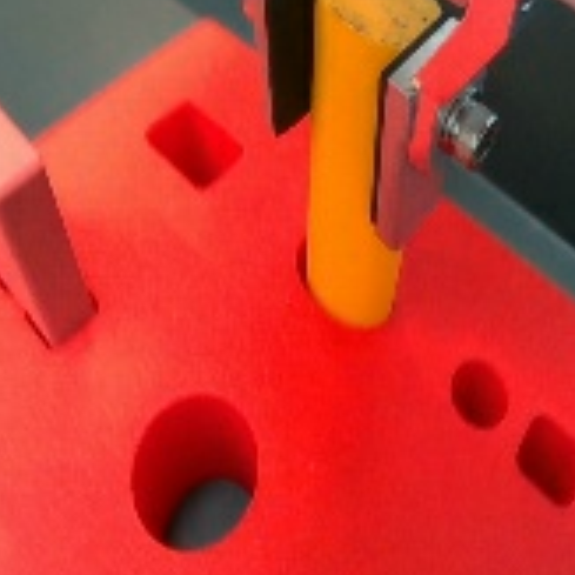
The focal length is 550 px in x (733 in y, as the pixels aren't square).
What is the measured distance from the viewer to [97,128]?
224 millimetres

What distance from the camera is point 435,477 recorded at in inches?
6.27

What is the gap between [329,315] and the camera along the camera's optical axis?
183 millimetres

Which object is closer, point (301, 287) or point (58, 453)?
point (58, 453)

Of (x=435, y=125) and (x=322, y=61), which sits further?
(x=322, y=61)

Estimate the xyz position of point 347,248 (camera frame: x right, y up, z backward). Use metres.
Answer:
(0.018, 0.009, -0.162)

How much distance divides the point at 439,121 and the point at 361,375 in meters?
0.082

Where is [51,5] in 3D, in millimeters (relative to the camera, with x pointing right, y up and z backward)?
(-147, 132, -345)

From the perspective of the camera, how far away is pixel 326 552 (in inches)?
5.91

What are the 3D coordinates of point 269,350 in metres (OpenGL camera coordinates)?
(-0.005, -0.015, -0.178)

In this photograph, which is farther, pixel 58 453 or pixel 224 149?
pixel 224 149

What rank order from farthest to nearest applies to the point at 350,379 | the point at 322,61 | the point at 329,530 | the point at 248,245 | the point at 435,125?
the point at 248,245
the point at 350,379
the point at 329,530
the point at 322,61
the point at 435,125

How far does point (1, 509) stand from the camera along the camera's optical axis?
155 millimetres

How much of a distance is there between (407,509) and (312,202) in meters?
0.072

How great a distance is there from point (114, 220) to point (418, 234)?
4.34 inches

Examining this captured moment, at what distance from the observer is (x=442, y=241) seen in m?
0.199

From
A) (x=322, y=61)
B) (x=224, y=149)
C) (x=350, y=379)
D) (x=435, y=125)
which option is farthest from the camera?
(x=224, y=149)

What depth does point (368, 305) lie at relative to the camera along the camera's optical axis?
0.175 meters

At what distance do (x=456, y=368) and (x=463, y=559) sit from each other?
4.5 centimetres

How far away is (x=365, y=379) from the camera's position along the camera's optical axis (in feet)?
0.570

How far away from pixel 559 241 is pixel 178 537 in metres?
0.201

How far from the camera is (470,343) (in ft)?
0.589

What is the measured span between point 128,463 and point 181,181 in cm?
8.4
